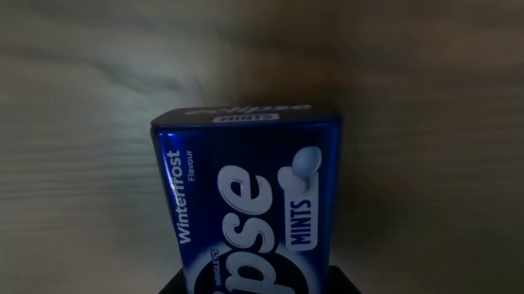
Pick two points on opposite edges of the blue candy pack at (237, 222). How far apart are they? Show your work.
Real span ≈ 3.3 cm
Edges: (173, 222), (330, 222)
Span in pixels = 330 - 173 = 157 px
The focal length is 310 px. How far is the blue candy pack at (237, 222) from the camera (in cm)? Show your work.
Depth = focal length · real span / span in pixels = 310 · 3.3 / 157 = 6.5 cm
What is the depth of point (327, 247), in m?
0.069
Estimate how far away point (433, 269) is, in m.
0.135
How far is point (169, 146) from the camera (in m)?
0.061
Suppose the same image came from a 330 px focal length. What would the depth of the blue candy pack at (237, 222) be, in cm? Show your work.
Depth = focal length · real span / span in pixels = 330 · 3.3 / 157 = 6.9 cm
